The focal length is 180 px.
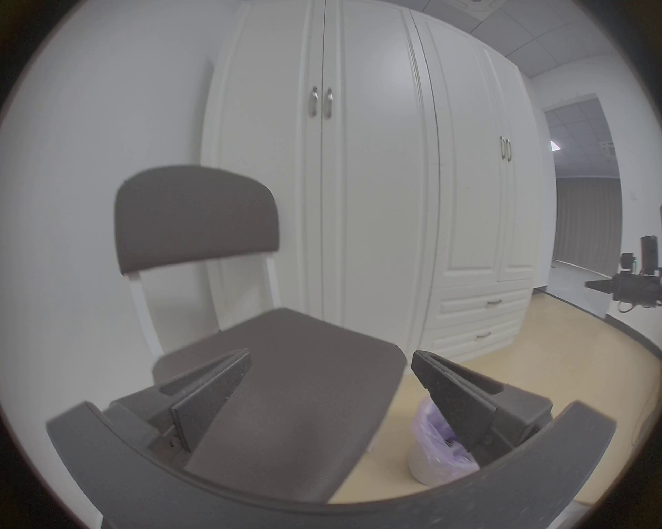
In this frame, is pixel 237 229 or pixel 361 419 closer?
pixel 361 419

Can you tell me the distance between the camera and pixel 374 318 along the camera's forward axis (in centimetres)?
62.0

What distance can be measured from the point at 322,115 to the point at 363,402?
2.269 feet

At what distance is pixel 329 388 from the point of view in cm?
22.9

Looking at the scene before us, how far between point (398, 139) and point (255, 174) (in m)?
0.462

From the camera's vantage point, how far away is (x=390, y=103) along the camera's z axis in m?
0.445

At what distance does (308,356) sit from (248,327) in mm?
175

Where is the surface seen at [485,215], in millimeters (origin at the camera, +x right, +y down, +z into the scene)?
(616, -199, 556)

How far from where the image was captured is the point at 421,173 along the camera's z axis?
509 mm

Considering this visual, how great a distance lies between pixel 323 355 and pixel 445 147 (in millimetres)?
732

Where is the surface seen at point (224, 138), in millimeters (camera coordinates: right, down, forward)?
(-334, -398, 440)

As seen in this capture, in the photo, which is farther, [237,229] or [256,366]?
[237,229]

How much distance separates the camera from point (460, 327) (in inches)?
26.21

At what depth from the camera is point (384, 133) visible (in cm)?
47.2

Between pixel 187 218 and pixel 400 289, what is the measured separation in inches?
25.05

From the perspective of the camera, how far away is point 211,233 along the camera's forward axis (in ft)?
1.086

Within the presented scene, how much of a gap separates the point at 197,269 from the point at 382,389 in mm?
882

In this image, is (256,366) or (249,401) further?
(256,366)

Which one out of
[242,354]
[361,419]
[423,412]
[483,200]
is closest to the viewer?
[242,354]

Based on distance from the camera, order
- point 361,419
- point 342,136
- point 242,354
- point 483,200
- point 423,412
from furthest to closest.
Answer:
point 483,200
point 342,136
point 423,412
point 361,419
point 242,354

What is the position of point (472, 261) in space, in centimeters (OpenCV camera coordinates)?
(56.6, -1.6, 59.7)

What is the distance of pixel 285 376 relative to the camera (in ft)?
0.815

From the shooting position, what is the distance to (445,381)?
0.060m
